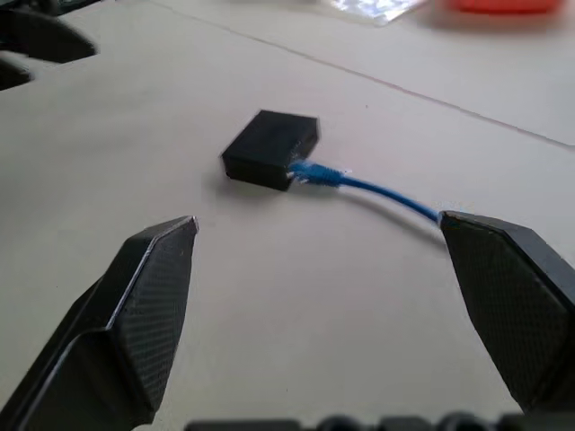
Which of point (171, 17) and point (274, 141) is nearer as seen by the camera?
point (274, 141)

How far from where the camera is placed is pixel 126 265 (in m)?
0.07

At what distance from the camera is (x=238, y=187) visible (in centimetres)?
23.1

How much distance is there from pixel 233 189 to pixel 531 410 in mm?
191

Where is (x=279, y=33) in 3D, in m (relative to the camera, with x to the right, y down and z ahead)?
(-0.003, -0.203, 0.393)

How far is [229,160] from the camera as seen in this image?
0.749 feet

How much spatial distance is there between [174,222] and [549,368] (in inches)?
3.36

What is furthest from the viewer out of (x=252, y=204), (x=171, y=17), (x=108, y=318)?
(x=171, y=17)

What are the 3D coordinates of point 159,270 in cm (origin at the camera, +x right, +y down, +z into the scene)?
(-2.6, 1.2, 7.3)

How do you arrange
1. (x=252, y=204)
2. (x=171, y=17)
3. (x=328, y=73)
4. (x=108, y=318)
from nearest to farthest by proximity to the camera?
(x=108, y=318) → (x=252, y=204) → (x=328, y=73) → (x=171, y=17)

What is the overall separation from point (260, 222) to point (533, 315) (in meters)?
0.15

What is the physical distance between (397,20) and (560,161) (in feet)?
0.84

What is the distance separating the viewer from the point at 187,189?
234 millimetres

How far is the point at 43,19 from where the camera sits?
0.22 m

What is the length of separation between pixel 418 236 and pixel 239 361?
0.11 metres

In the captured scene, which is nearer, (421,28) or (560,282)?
(560,282)

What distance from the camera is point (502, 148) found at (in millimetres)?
219

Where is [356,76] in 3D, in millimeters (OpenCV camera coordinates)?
(65, -122, 311)

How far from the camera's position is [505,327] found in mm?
72

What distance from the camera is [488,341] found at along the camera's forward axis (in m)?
0.08

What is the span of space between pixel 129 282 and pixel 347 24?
1.339 ft

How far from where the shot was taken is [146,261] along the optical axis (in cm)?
7.0

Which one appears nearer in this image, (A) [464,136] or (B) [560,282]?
(B) [560,282]
